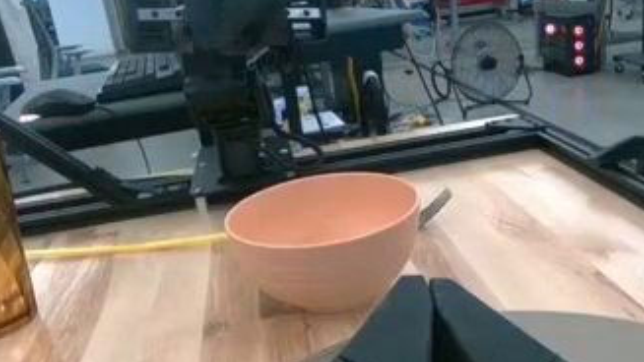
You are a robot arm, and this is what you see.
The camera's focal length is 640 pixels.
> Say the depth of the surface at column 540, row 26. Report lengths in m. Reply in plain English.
Roughly 5.01 m.
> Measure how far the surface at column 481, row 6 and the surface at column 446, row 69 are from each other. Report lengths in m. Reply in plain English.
My estimate is 0.96 m.
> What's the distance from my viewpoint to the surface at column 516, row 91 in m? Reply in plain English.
Somewhere near 4.72 m.
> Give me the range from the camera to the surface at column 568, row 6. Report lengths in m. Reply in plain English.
Roughly 4.81 m.
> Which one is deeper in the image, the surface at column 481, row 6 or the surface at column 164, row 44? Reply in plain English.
The surface at column 481, row 6 is the more distant one.
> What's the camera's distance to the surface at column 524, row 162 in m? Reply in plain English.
Estimated at 0.75 m.
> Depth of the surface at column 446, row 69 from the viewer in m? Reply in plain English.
Somewhere near 4.43 m.
